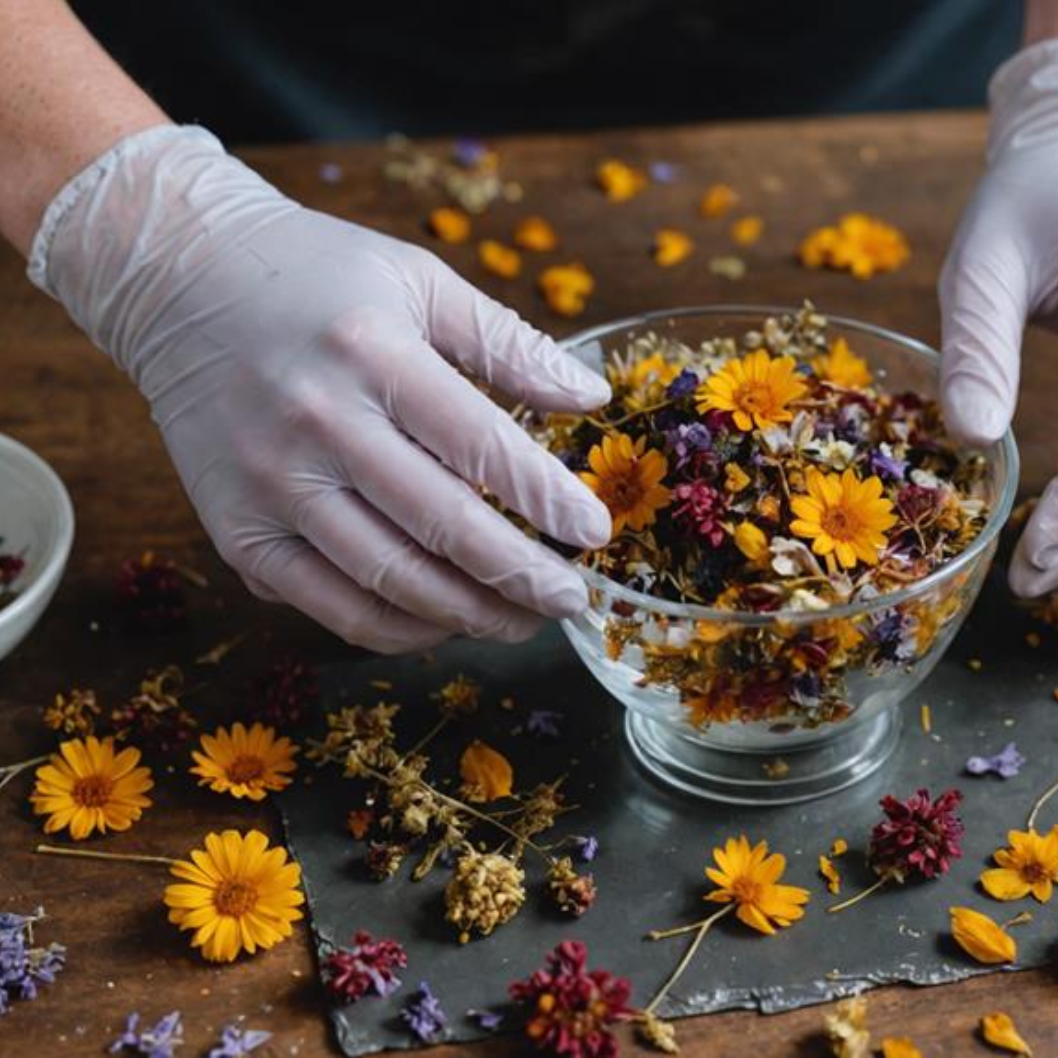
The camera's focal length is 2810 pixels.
Give me the range from the camera to the white latex glove at (326, 396).
(A) 0.268 m
(B) 0.809 m
(C) 0.466 m
B
What's the camera depth reading for the footed glass bowl at (781, 661)?
(A) 0.777 m
(B) 0.325 m
(C) 0.502 m
A
What depth does the camera see the black slate board at (906, 913) at?
(A) 0.144 m
(B) 0.449 m
(C) 0.792 m
(D) 0.254 m
C
